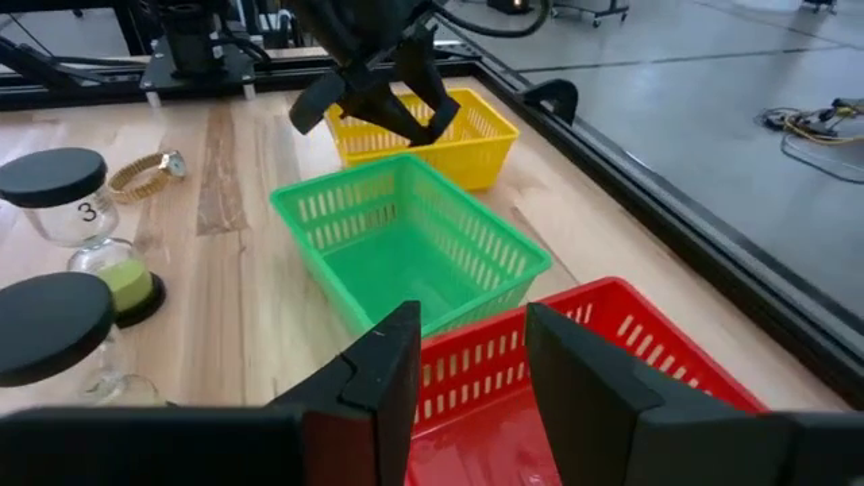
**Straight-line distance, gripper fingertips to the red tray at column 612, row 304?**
6.2 in

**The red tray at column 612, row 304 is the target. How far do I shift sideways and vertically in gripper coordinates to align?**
right 3.5 in, down 2.3 in

